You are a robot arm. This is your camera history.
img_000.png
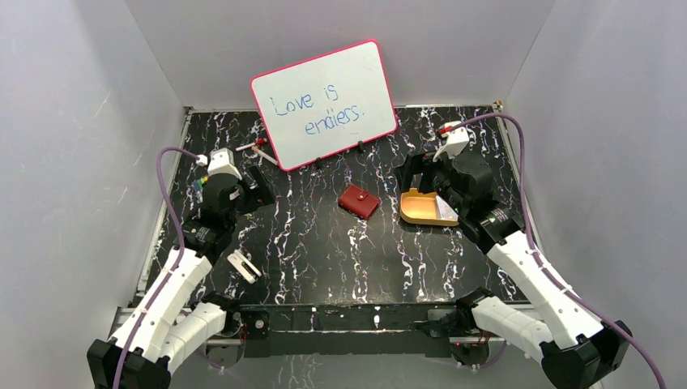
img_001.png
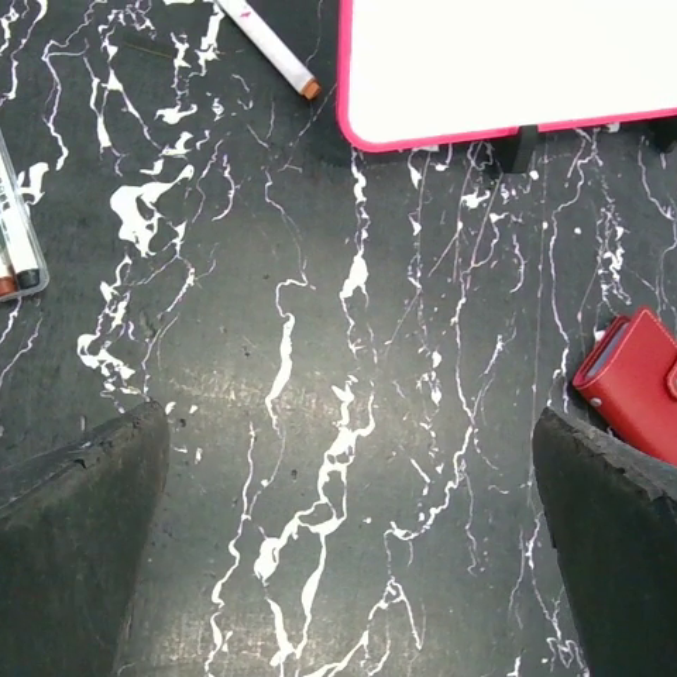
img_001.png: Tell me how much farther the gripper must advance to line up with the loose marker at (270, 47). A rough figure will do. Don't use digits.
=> Two hundred eighty-three millimetres
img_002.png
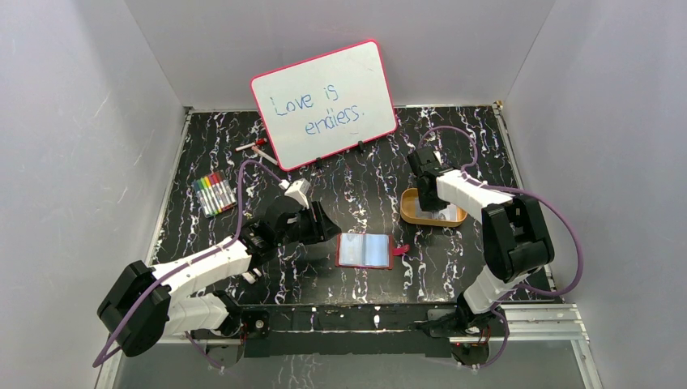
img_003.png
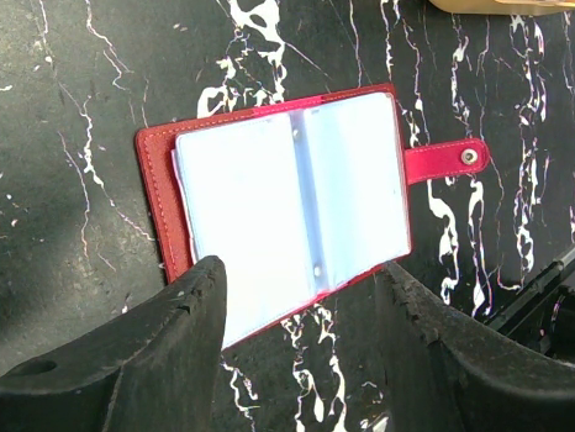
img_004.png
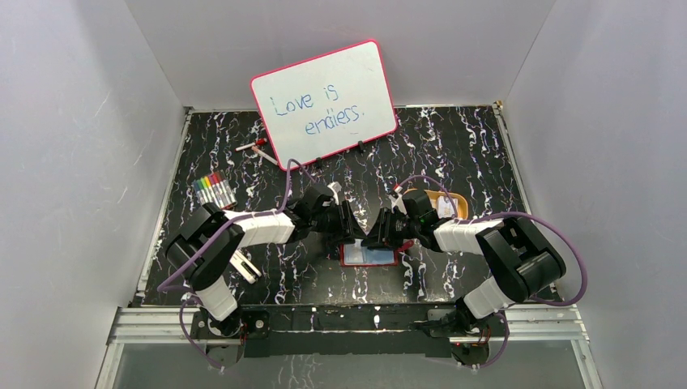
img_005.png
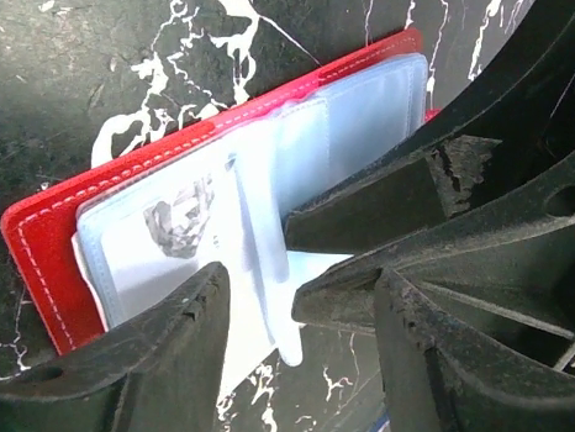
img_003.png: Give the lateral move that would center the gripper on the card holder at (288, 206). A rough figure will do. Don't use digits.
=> Seven millimetres left
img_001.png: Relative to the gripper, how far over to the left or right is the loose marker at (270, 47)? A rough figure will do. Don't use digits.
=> Fifty millimetres left
